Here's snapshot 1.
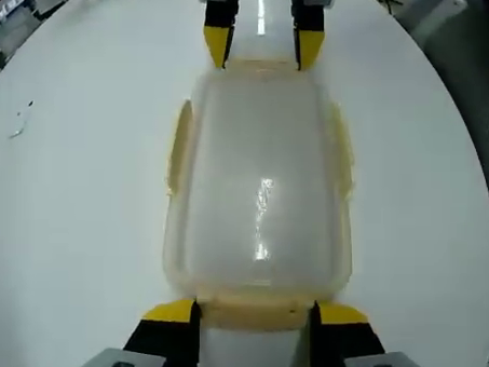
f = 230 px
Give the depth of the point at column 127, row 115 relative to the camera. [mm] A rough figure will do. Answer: ~184 mm
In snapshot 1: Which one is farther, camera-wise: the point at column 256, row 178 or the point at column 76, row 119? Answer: The point at column 76, row 119
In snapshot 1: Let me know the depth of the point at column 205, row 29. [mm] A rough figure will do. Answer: ~145 mm
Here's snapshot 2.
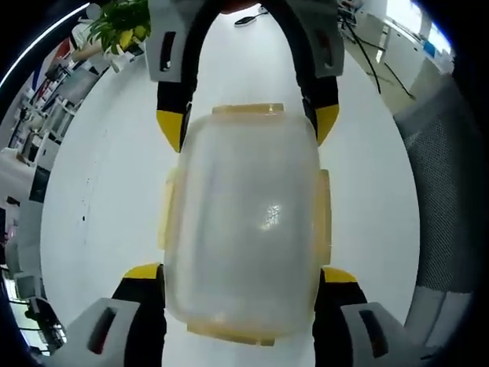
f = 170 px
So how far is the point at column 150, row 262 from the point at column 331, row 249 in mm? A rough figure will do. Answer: ~219 mm
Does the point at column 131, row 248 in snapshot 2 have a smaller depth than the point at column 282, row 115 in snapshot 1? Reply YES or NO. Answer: NO
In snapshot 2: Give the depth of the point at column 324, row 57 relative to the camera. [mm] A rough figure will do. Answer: ~69 mm
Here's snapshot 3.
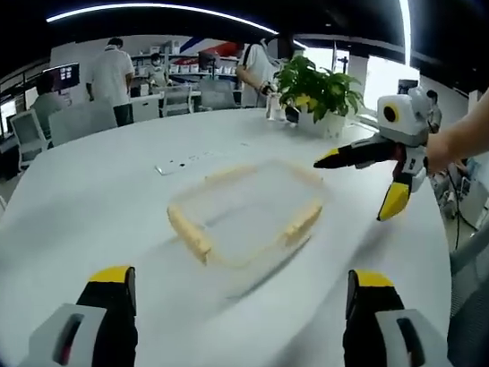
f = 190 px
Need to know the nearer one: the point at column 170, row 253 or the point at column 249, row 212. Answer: The point at column 170, row 253
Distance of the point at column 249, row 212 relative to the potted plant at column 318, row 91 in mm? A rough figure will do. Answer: ~569 mm
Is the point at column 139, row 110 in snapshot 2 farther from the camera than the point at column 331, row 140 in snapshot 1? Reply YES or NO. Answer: YES
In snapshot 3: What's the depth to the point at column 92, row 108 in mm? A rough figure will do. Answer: ~811 mm
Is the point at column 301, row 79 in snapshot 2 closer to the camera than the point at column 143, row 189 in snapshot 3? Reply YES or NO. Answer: YES
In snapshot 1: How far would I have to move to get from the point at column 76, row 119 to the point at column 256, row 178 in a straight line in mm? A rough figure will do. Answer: ~210 mm
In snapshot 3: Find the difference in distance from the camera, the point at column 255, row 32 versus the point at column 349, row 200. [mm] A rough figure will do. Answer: ~3877 mm
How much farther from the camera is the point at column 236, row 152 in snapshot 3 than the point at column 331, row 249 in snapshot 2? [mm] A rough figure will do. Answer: 348 mm
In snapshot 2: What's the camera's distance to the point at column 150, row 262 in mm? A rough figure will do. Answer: ~174 mm
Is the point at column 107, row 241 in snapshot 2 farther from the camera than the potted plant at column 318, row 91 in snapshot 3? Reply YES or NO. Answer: NO
